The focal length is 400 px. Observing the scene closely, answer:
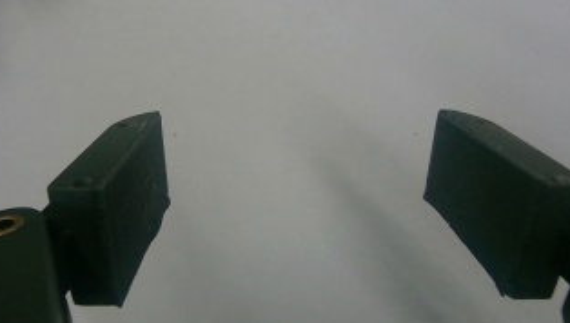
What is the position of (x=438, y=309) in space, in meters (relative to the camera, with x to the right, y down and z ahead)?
(0.052, 0.050, 0.138)

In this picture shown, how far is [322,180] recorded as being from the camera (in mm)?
166

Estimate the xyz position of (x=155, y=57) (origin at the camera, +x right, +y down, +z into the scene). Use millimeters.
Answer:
(-73, -59, 217)

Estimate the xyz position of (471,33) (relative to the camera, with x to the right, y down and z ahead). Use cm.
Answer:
(8.2, -5.7, 17.4)

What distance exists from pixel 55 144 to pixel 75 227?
0.549 feet

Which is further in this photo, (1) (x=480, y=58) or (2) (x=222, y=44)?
(2) (x=222, y=44)

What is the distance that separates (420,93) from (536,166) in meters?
0.098

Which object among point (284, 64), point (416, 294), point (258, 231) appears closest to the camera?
point (416, 294)

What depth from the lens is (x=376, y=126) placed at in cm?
16.9

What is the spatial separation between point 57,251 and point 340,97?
13.5cm

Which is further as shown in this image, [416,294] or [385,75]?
[385,75]

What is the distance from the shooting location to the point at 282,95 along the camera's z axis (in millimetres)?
186

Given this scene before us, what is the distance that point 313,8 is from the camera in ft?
0.660

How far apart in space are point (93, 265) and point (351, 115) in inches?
4.95

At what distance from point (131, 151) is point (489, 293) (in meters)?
0.123

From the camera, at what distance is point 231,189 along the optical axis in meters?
0.174

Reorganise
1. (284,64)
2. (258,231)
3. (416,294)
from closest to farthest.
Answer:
(416,294), (258,231), (284,64)

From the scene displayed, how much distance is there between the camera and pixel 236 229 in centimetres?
16.7

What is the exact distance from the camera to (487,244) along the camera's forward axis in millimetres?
86

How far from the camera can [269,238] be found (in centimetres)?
16.2

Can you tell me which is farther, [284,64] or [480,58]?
[284,64]

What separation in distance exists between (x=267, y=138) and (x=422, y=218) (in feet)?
0.239

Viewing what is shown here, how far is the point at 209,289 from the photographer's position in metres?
0.160
